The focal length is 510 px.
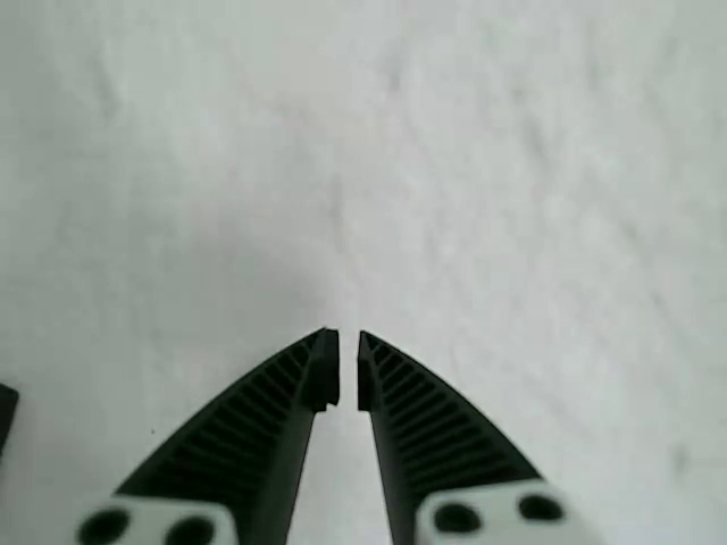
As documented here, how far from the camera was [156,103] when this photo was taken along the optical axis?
143 millimetres

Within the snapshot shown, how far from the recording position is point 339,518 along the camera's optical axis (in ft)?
0.511

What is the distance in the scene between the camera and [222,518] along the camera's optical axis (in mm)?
72

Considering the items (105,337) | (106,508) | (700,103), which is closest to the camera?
(106,508)

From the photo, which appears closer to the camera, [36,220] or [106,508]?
[106,508]

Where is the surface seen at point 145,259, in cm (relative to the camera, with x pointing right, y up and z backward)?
(-6.3, 0.4, -15.0)

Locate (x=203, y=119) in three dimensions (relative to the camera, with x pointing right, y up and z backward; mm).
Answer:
(-44, 42, -143)

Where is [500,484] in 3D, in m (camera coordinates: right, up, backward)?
(0.022, -0.033, -0.081)

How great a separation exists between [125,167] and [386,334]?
0.289 feet

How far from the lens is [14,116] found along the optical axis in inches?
5.81

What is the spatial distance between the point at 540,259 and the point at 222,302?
9.1cm

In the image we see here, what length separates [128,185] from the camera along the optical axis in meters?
0.147

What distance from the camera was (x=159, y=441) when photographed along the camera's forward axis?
0.158 m

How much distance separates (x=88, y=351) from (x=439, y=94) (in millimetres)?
126

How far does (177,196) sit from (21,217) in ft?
0.159

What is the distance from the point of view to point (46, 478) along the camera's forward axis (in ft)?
0.534

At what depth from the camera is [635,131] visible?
0.437 feet

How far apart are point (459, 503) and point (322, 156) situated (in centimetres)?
9.7

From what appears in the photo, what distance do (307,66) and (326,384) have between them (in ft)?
0.275

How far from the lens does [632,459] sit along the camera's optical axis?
0.476 ft

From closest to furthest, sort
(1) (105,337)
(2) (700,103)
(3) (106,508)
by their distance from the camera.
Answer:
(3) (106,508) < (2) (700,103) < (1) (105,337)

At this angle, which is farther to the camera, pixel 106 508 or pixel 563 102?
pixel 563 102

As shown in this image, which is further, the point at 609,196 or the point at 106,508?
the point at 609,196
